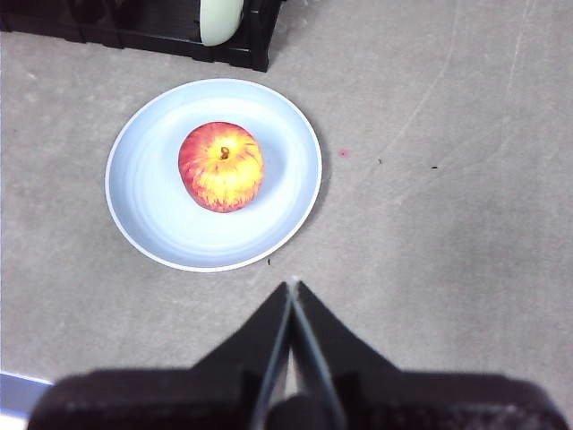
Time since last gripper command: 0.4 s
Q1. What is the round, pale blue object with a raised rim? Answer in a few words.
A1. A pale blue plate

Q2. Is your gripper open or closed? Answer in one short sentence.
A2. My gripper is closed.

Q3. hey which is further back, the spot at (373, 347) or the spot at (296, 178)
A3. the spot at (296, 178)

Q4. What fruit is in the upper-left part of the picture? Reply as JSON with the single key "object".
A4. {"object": "apple"}

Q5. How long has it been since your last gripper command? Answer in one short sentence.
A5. It has been 0.4 s since my last gripper command.

